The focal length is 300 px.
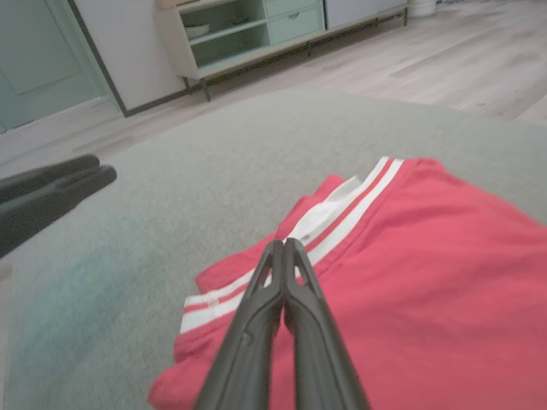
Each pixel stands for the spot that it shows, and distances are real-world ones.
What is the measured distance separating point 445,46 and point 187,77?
1.684 meters

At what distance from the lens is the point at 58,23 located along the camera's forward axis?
251.9 centimetres

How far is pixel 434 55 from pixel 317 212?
2056mm

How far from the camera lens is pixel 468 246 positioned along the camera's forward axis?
4.81 inches

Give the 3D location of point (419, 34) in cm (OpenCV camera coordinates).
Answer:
(110.1, -128.5, 226.3)

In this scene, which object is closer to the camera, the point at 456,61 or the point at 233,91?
the point at 456,61

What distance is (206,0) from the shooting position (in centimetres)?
178.2

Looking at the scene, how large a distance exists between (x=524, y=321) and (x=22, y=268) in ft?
1.197

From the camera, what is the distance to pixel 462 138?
254 millimetres

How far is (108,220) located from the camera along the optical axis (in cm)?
28.6

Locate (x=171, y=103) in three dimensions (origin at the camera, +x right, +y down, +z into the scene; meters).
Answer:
(-0.695, -0.696, 2.096)

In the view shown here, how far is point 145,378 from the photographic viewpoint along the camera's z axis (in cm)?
14.8

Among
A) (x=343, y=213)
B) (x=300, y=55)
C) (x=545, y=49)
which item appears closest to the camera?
(x=343, y=213)

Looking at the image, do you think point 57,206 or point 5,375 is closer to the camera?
point 57,206

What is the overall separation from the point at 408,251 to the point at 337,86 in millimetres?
1681

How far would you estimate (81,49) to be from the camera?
2.658 metres

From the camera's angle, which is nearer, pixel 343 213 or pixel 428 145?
pixel 343 213

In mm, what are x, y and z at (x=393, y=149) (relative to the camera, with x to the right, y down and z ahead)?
(103, -48, 257)

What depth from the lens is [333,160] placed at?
0.862 feet

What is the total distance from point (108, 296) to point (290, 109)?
317 millimetres

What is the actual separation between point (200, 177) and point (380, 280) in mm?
221

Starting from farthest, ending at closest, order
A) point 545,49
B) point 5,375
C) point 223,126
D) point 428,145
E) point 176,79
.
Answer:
point 176,79 > point 545,49 > point 223,126 > point 428,145 > point 5,375

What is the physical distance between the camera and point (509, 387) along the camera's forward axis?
8.0cm
